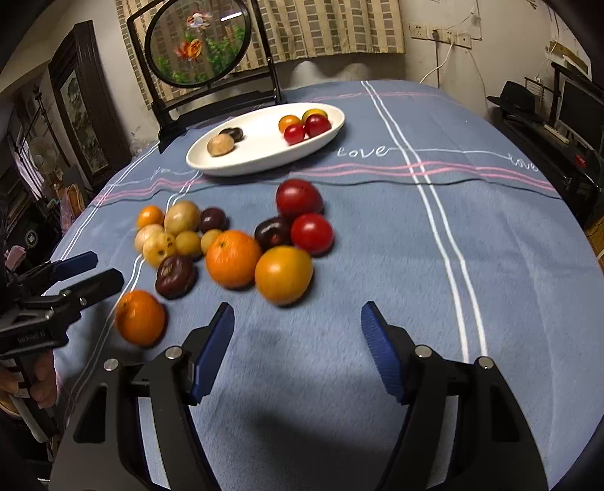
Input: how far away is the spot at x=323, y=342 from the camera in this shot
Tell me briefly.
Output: Close to 13.4 centimetres.
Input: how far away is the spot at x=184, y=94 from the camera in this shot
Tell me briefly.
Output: Close to 98.0 centimetres.
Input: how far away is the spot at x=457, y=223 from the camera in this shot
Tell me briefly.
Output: Close to 16.8 centimetres.
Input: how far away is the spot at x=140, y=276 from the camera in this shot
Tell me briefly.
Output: Close to 20.8 centimetres.
